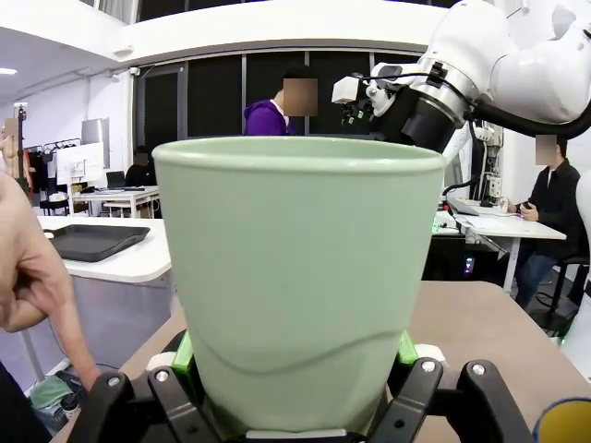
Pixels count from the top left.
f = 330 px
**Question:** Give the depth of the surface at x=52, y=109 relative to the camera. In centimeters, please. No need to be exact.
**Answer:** The depth is 458 cm.

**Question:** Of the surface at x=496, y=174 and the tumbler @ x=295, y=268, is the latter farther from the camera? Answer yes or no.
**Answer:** No

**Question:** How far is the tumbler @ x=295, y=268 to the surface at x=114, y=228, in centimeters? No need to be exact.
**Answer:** I get 111 cm.

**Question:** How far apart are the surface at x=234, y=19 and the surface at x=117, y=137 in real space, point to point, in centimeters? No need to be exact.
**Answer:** It's about 254 cm.

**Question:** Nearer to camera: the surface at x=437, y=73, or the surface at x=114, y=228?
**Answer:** The surface at x=437, y=73 is closer.

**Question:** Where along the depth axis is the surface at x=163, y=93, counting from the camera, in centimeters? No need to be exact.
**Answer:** Approximately 450 cm.

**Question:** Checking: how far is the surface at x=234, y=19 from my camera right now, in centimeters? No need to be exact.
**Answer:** 380 cm from the camera.

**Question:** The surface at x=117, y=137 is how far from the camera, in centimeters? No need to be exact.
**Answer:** Estimated at 465 cm.

